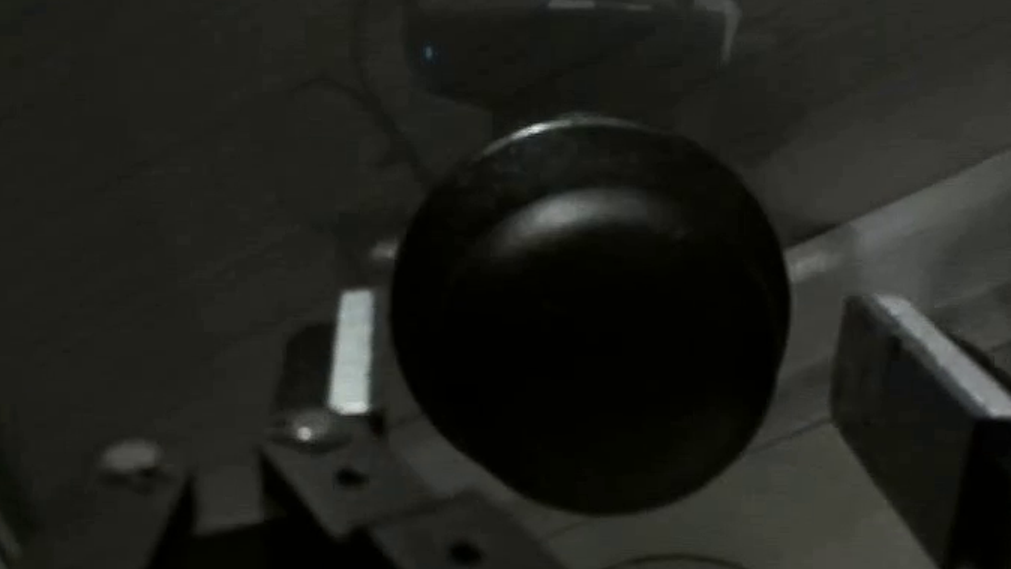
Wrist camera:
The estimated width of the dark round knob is 5.3 cm.
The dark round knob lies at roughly 14.6 cm from the camera.
